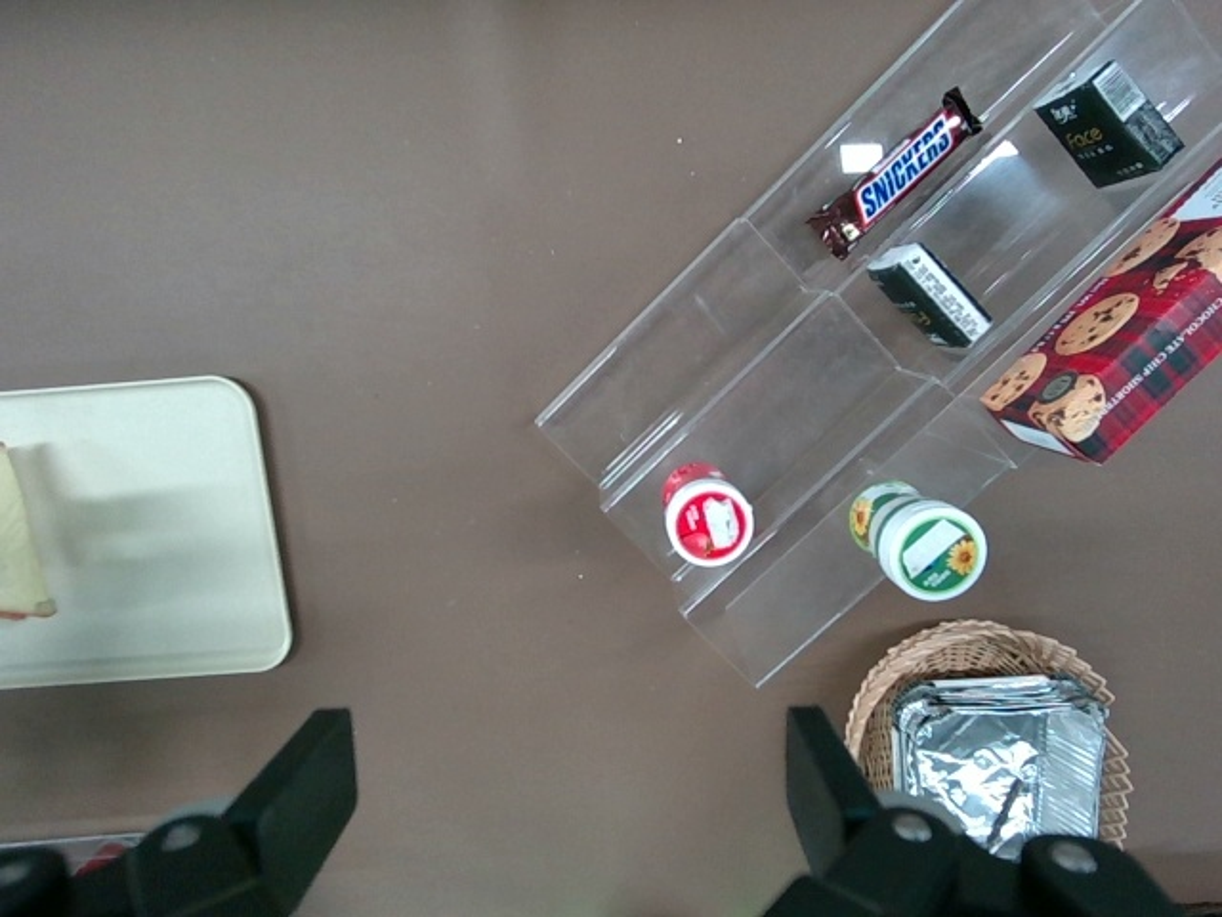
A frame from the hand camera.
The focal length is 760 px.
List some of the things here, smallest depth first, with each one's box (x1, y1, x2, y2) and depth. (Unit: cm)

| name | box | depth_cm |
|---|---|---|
| white green-lidded container | [850, 481, 987, 602] | 38.6 |
| white red-lidded container | [663, 462, 754, 567] | 42.2 |
| small black box | [867, 243, 991, 348] | 45.9 |
| chocolate bar | [808, 88, 981, 260] | 51.0 |
| clear plastic organizer | [537, 0, 1222, 684] | 60.4 |
| wicker basket | [846, 621, 1132, 846] | 63.4 |

